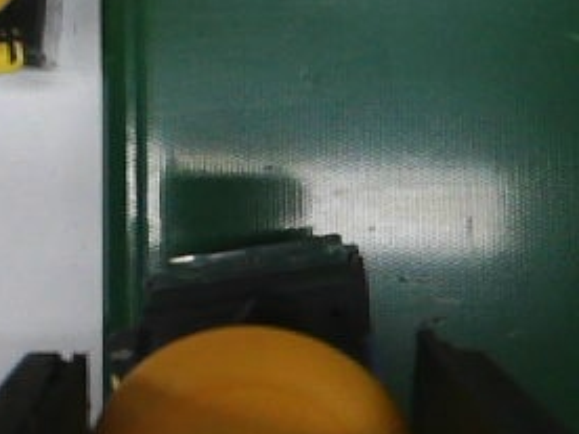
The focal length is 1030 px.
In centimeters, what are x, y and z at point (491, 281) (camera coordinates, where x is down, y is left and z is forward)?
(1.4, -4.2, 21.8)

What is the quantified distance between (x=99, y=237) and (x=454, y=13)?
0.119 metres

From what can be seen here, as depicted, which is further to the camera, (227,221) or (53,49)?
(53,49)

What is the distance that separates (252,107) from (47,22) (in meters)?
0.076

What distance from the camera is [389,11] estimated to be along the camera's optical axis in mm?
215

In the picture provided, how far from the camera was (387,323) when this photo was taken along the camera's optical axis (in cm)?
21.7

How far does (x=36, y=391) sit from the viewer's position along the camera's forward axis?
0.350ft

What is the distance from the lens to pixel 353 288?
0.552ft

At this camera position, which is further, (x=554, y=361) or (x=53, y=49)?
(x=53, y=49)

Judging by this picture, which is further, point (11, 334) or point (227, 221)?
point (11, 334)

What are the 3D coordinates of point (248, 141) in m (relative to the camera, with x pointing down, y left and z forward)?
(-0.016, 0.009, 0.214)

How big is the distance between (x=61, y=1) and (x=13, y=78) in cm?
2.5

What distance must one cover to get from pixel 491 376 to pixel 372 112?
0.108 m

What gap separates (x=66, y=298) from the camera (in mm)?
281

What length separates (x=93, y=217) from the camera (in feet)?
0.924

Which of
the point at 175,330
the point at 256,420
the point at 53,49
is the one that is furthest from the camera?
the point at 53,49

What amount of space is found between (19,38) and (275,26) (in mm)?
69

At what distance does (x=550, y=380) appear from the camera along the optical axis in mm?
218

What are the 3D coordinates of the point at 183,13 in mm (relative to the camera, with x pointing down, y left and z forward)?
(-43, 22, 213)

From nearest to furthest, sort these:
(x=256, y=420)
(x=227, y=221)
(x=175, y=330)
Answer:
1. (x=256, y=420)
2. (x=175, y=330)
3. (x=227, y=221)

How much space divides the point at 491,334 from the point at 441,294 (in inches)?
0.52

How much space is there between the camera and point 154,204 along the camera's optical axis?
214 mm

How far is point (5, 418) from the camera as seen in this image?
0.329 feet
